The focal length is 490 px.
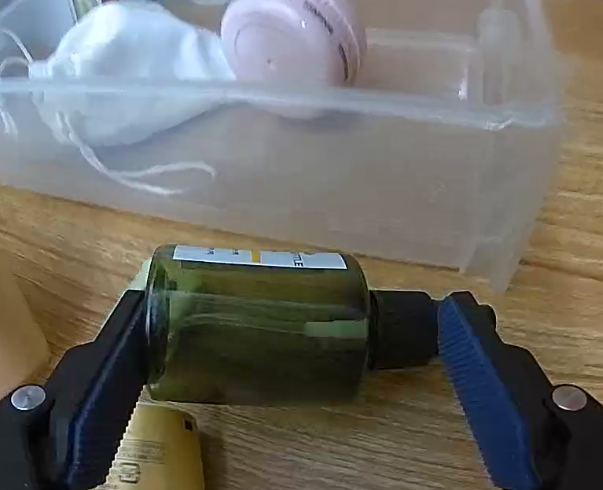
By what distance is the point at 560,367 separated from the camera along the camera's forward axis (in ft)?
0.455

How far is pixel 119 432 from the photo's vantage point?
8.6 centimetres

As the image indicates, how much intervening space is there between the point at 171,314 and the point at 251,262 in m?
0.023

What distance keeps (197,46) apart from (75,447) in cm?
20.5

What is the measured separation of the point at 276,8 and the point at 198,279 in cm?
11.6

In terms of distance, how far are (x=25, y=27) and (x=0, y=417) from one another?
23.5 centimetres

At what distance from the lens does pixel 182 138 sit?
5.72 inches

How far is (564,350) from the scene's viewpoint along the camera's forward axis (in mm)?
142

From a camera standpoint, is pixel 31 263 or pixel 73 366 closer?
pixel 73 366

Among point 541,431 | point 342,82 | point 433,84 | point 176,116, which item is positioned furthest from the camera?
point 433,84

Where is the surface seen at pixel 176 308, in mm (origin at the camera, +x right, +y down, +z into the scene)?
(-27, 14, 105)

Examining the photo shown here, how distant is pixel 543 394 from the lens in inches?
3.00

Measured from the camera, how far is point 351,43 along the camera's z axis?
0.599ft

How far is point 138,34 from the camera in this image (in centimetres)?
20.5

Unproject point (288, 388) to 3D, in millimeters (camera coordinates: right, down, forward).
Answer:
(-3, 33, 109)

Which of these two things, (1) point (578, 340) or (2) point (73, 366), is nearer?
(2) point (73, 366)

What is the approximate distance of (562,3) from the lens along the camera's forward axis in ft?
0.862

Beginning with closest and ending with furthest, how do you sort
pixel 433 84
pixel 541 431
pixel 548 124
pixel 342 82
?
pixel 541 431 < pixel 548 124 < pixel 342 82 < pixel 433 84

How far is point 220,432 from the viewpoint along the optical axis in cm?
14.4

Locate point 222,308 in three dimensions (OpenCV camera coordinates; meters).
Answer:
(-0.017, 0.014, 0.105)

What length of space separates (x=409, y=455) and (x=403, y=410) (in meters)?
0.014

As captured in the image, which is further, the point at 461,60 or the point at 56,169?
the point at 461,60

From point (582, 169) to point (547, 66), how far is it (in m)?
0.098
